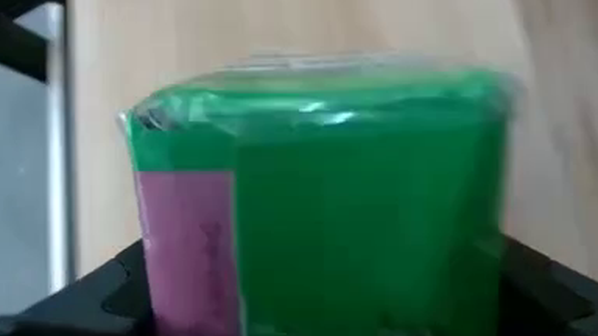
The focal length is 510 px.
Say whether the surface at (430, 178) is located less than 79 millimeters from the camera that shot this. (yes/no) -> Yes.
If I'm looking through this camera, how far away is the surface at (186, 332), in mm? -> Approximately 63 millimeters.
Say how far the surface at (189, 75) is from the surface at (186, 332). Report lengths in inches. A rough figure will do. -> Somewhere around 7 inches.
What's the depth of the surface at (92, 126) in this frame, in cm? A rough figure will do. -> Looks like 23 centimeters.
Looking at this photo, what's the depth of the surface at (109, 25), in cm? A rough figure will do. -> Somewhere near 24 centimeters.
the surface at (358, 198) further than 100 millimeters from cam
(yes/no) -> No.
